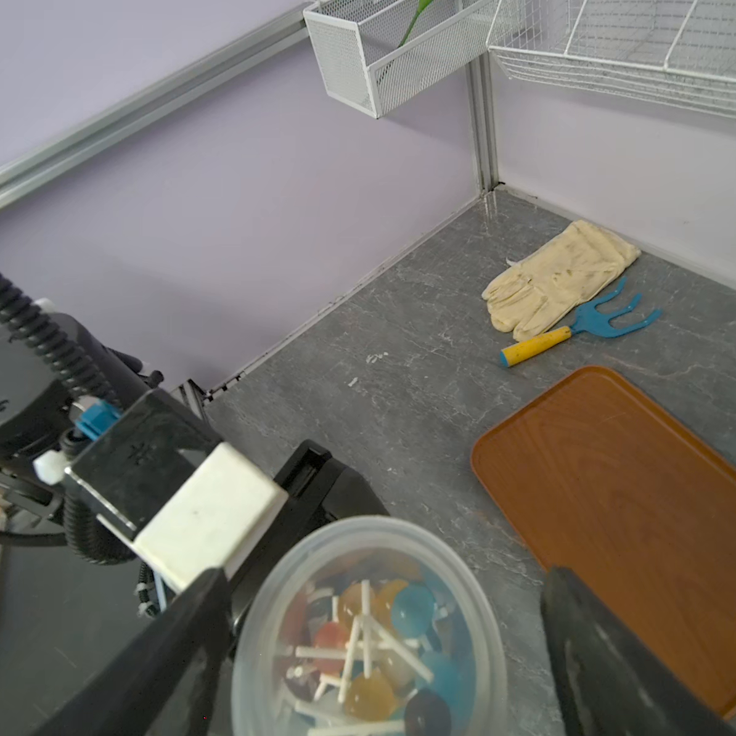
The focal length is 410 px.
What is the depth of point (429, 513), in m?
0.506
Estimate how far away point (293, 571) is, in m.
0.103
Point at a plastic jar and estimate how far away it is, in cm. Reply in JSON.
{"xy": [381, 550], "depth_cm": 10.7}
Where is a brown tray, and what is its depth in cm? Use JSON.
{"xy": [627, 504], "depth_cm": 44.8}
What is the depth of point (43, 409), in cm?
15.4
